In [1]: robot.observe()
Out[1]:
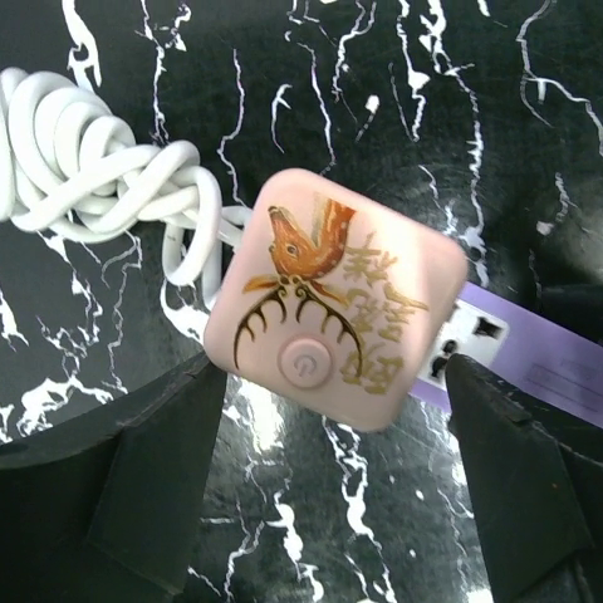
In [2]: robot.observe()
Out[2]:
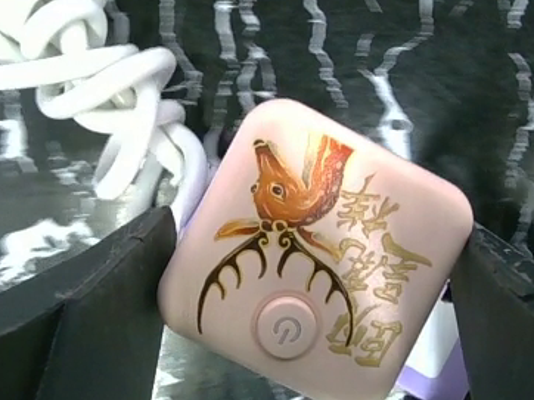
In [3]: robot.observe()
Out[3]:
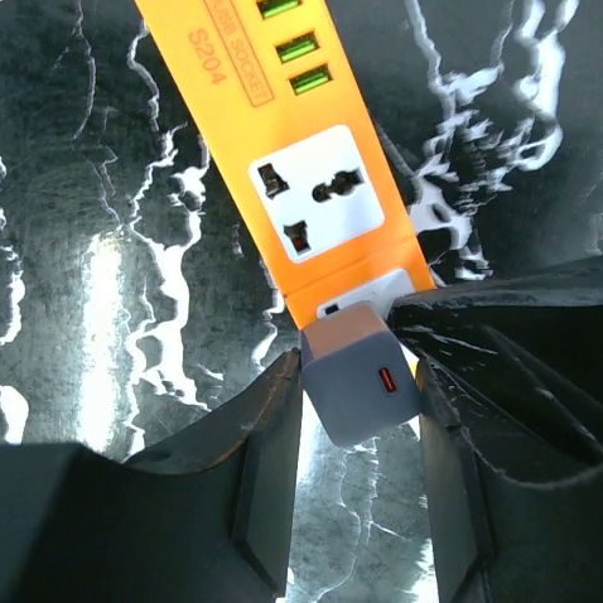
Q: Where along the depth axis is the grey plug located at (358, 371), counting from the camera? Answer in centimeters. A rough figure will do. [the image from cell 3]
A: ~13 cm.
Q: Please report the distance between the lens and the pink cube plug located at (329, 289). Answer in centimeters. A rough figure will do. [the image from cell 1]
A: ~12 cm.
